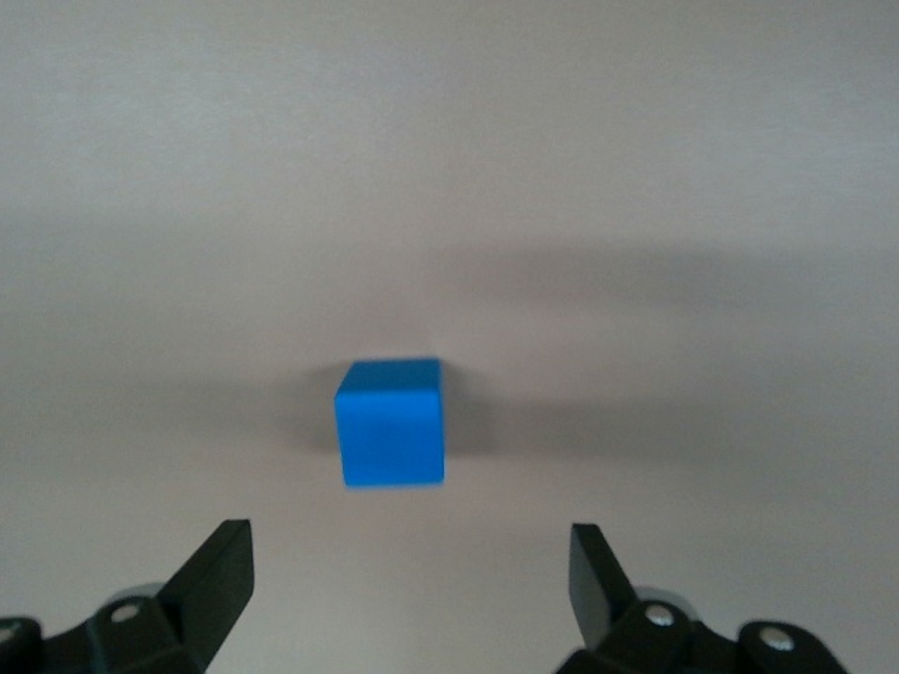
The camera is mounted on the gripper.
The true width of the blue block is 0.049 metres.
